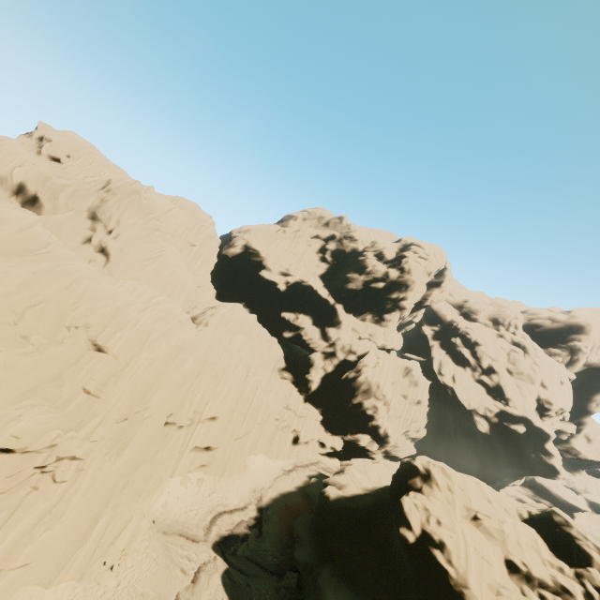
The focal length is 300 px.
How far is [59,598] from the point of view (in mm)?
13859

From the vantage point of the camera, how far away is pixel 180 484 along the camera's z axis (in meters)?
23.9

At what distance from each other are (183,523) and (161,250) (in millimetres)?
27602

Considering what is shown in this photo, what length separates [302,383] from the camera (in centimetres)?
4325

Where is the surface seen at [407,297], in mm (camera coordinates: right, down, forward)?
(17510, -382, 48938)

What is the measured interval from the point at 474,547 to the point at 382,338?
3193 centimetres

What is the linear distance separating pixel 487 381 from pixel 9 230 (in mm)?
65087

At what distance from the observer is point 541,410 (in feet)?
175

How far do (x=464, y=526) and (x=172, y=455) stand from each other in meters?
21.1

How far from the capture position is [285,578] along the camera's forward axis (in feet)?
64.3

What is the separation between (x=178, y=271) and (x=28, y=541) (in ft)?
87.1

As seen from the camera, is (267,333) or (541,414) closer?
(267,333)

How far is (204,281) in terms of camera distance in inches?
1829

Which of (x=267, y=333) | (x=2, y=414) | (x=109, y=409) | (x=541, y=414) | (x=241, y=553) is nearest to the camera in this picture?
(x=2, y=414)

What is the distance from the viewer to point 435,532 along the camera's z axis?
634 inches

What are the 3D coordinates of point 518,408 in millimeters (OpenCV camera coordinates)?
(35367, 17494, 48469)

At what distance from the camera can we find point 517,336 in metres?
61.7

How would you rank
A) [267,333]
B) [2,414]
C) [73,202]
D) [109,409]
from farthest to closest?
[267,333], [73,202], [109,409], [2,414]

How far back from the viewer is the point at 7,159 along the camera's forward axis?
29594 millimetres

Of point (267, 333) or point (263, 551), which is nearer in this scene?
point (263, 551)

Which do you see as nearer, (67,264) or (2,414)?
(2,414)

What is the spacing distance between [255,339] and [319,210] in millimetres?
35010

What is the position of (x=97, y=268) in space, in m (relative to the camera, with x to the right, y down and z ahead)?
(-20.72, -3.21, 30.62)
